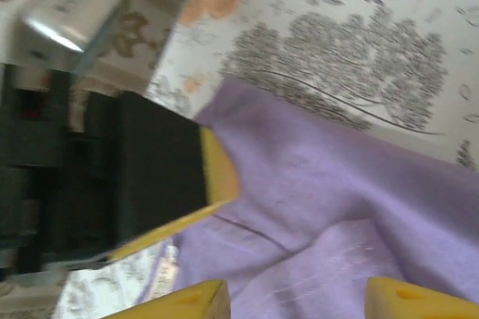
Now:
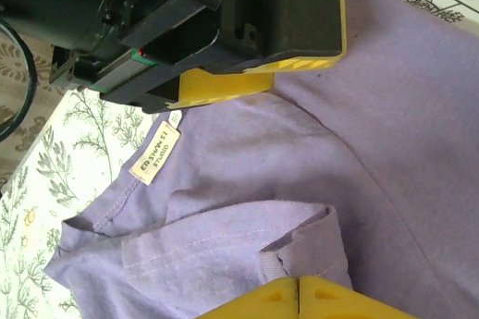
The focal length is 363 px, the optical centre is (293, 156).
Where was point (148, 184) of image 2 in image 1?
hidden
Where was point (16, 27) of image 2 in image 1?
moved
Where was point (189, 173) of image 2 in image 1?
hidden
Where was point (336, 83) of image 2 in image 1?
[281, 201]
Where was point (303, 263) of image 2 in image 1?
moved
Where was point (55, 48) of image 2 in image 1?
moved
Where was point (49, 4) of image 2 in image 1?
out of view
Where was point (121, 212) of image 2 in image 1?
out of view
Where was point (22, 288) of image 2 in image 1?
out of view
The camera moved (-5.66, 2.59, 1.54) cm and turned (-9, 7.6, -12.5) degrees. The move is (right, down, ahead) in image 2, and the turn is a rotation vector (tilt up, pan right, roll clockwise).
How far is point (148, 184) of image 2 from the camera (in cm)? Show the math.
Match in image 1: hidden, so can't triangulate
Depth ≈ 23.2 cm
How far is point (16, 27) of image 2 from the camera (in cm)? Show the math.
Match in image 1: it moved, so can't triangulate
Depth ≈ 9.7 cm
